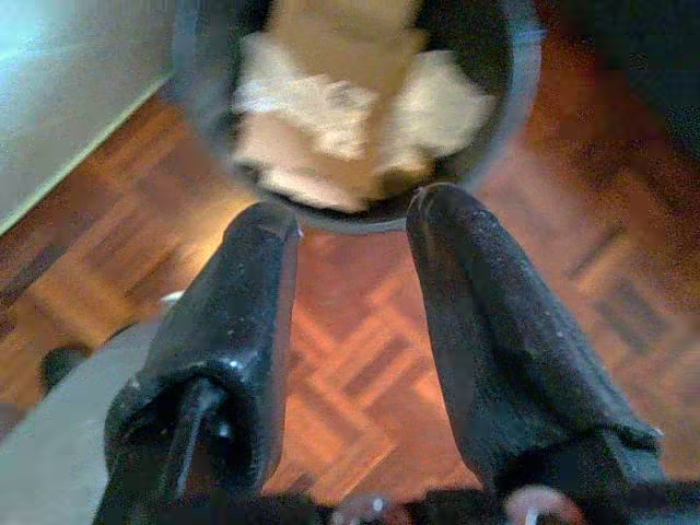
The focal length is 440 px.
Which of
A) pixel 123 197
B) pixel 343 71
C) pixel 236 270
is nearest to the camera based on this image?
pixel 236 270

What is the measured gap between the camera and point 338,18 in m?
0.43

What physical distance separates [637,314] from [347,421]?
472mm

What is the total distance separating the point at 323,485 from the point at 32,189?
23.62 inches

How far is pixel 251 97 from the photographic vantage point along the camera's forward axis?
17.27 inches

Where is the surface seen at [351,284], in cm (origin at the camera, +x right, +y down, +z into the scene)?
(0.4, 3.9, 62.9)

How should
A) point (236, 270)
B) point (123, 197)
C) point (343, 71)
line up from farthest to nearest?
1. point (123, 197)
2. point (343, 71)
3. point (236, 270)

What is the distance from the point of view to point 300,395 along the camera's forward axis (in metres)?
0.64

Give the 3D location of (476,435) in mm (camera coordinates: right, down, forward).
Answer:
(18, 26, 63)

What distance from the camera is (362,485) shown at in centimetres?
65.0

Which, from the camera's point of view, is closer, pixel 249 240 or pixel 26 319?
pixel 249 240

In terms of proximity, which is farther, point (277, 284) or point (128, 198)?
point (128, 198)

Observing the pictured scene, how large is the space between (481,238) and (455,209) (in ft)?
0.04

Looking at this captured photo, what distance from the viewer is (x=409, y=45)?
0.41 m

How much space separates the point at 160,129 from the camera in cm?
58.7

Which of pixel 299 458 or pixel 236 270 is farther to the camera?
pixel 299 458

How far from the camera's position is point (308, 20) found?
43.0 cm

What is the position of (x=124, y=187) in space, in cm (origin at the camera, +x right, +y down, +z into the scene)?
(-30.6, -9.5, 59.5)

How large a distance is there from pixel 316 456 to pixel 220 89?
51.4 cm

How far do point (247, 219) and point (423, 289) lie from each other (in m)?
0.04

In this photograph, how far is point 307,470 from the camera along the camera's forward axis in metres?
0.65

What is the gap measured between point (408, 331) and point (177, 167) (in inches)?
15.53

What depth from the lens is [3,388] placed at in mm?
620
